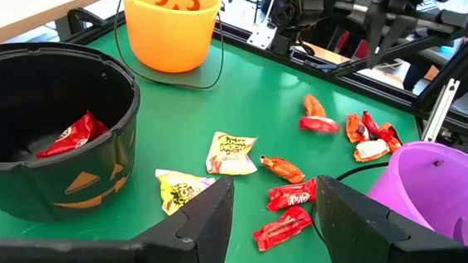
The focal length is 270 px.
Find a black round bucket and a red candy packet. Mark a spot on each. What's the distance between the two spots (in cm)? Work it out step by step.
Black round bucket: pixel (43, 81), depth: about 31.2 cm
Red candy packet: pixel (87, 129), depth: about 32.8 cm
Gap across the image: about 7.0 cm
Depth gap = 32.8 - 31.2 = 1.6 cm
Distance = sqrt(gap across the image^2 + depth gap^2) = sqrt(7.0^2 + 1.6^2) = 7.2 cm
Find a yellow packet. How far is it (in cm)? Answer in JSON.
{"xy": [183, 185], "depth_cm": 34.0}
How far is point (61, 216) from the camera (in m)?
0.27
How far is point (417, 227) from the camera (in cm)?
6.3
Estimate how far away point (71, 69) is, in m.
0.31
